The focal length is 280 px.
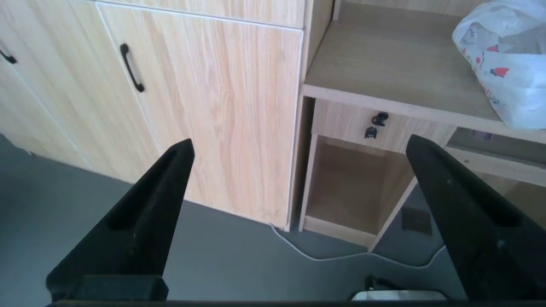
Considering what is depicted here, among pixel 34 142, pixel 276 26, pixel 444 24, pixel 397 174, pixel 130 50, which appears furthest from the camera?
pixel 34 142

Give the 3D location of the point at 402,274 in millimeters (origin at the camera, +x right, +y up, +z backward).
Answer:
(447, -396, -957)

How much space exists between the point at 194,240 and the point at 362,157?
2.318 ft

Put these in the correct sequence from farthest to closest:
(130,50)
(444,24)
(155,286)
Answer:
(444,24) > (130,50) > (155,286)

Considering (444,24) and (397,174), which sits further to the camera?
(397,174)

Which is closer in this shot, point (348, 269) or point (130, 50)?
point (130, 50)

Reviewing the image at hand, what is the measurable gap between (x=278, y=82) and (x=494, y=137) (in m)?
0.469

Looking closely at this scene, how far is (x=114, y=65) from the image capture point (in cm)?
63.9

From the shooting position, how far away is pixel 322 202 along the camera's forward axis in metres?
0.992

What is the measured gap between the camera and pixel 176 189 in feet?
0.359

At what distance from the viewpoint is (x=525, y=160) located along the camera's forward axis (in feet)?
1.829

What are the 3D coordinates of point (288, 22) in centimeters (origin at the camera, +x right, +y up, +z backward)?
(2.8, 22.8, -46.5)

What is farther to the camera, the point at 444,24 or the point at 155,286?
the point at 444,24

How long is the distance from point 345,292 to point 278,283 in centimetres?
22.3

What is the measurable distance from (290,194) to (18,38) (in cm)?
78.5

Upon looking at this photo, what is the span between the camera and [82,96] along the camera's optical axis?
0.760 metres

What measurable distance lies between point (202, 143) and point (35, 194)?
31.18 inches

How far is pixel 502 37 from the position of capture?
1.754ft

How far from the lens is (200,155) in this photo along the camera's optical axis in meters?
0.801

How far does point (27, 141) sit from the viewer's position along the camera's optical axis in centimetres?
105.5

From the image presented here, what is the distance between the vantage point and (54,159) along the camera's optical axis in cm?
111.5

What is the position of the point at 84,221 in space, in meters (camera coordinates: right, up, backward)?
(-0.678, -0.226, -1.007)

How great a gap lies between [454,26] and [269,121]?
1.741 ft
